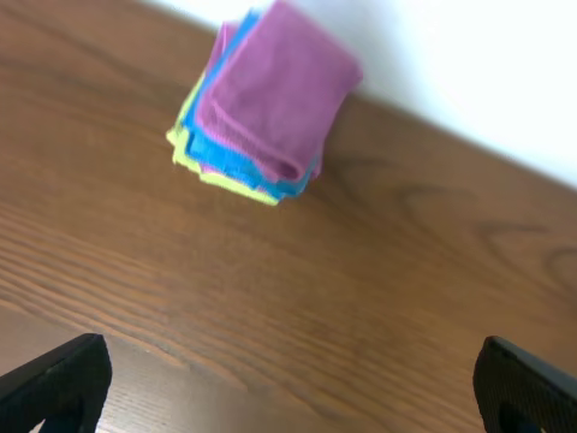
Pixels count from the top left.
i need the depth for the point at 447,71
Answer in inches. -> ~16.8 in.
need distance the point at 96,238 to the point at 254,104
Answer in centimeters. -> ~20.8 cm.
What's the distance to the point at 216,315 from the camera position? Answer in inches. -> ~15.3 in.
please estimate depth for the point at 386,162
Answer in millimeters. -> ~463 mm.
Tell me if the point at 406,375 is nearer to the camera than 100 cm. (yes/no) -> Yes.
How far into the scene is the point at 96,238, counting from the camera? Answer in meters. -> ~0.384 m.
